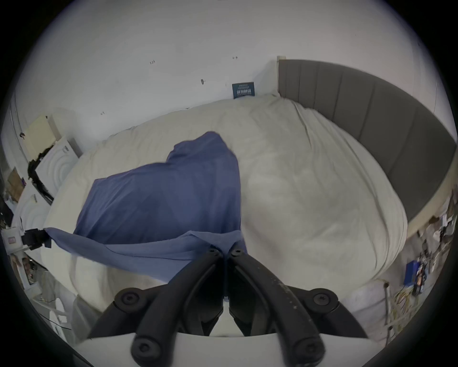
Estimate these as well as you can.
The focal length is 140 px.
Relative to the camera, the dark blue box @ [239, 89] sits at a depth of 91.0 cm.
